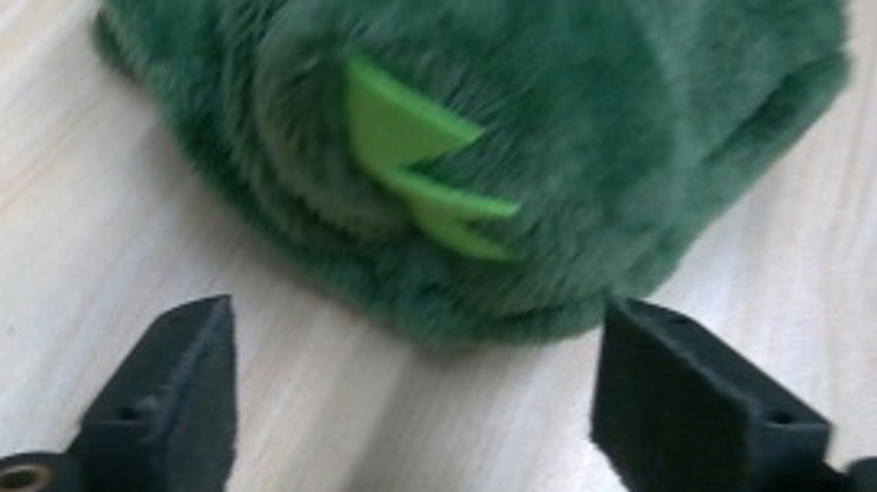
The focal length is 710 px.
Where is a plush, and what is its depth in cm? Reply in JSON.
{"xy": [477, 98], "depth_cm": 10.9}
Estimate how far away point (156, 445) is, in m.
0.07
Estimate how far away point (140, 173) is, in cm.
15.9
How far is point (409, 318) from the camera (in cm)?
14.1
